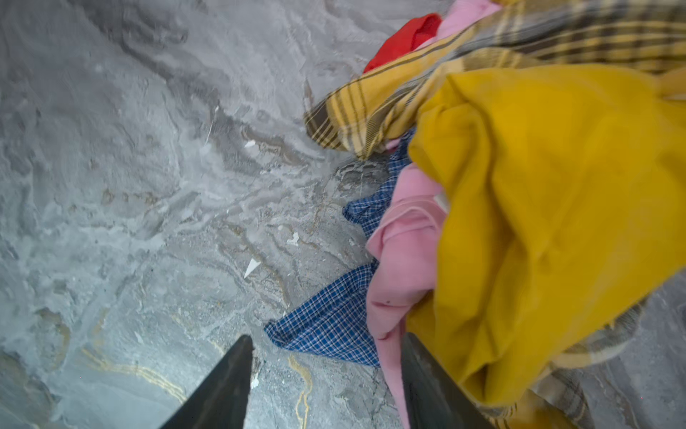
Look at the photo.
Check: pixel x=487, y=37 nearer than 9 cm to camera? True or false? False.
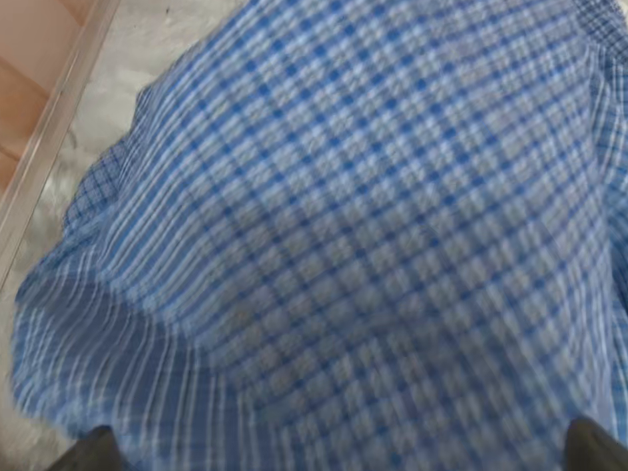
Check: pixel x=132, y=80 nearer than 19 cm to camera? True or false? False.
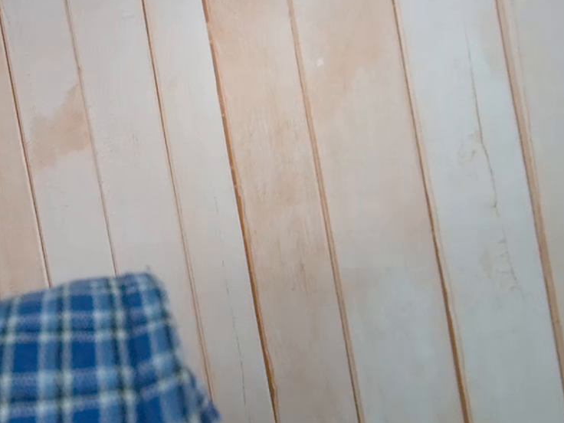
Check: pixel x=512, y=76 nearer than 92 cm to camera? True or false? True.
